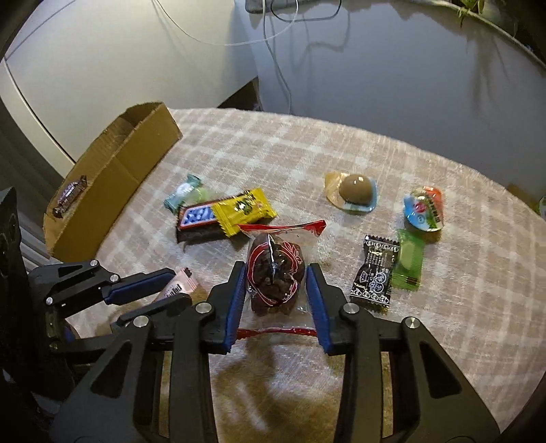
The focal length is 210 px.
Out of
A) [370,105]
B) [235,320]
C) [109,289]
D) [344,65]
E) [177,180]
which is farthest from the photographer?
[370,105]

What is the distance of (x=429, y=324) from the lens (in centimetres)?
10.2

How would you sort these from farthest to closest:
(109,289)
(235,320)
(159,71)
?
1. (159,71)
2. (109,289)
3. (235,320)

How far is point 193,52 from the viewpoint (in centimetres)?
40.4

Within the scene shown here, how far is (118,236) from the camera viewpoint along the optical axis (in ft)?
0.67

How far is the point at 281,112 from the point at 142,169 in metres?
0.65

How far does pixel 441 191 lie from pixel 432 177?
0.057 feet

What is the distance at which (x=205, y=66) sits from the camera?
0.46m

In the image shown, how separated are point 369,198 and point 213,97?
22.55 inches

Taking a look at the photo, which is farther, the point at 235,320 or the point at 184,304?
the point at 184,304

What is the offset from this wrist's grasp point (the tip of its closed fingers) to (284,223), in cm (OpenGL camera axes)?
(0.7, 3.0, -3.9)

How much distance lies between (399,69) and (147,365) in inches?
25.65

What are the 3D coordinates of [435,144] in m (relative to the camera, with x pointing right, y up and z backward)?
(0.491, 0.215, -0.472)

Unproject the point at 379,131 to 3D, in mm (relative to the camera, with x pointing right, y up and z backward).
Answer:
(338, 269, -576)

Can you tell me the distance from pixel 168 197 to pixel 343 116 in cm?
61.1

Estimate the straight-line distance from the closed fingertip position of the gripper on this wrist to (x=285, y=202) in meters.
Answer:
0.07

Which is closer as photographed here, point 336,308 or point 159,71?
point 336,308

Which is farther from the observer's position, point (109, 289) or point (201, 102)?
point (201, 102)

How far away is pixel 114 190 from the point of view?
204 mm

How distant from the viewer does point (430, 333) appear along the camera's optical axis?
0.176 ft

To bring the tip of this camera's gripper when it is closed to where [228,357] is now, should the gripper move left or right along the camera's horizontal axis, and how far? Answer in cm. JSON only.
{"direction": "left", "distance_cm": 3.3}

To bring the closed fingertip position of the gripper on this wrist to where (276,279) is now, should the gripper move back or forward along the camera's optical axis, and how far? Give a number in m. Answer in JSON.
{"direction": "back", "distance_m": 0.030}

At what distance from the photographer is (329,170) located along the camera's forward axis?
18.6cm

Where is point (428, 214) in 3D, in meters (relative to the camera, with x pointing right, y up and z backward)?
(0.115, 0.000, -0.126)

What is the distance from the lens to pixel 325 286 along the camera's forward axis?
0.09 meters

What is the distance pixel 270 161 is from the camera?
20.8cm

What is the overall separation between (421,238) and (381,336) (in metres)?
0.10
